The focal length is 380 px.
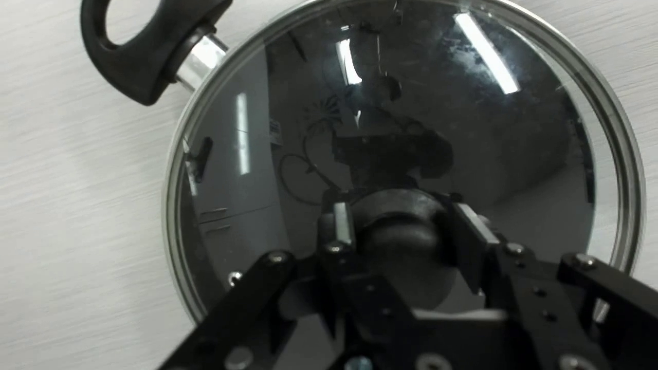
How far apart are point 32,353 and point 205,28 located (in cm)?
35.4

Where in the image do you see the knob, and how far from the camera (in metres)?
(403, 241), 0.155 metres

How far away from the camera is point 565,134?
8.07 inches

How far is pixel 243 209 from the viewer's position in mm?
237

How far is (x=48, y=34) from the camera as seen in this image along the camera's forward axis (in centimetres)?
29.7

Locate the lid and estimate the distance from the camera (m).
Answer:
(412, 117), 0.217 m

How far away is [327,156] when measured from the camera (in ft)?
0.743

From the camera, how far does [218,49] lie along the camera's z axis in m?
0.211

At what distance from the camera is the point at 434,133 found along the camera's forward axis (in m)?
0.217

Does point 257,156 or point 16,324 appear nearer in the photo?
point 257,156

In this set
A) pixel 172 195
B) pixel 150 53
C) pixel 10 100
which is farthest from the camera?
pixel 10 100

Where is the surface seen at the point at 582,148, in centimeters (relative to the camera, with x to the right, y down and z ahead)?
(13.6, -2.1, 20.5)

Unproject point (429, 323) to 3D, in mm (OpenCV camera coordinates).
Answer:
(25, 34, 94)

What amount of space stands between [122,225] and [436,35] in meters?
0.291

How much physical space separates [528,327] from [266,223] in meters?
0.176

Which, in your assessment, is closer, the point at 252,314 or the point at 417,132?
the point at 252,314

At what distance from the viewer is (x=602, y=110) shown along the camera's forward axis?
0.642 ft

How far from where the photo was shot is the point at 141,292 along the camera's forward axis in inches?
13.33
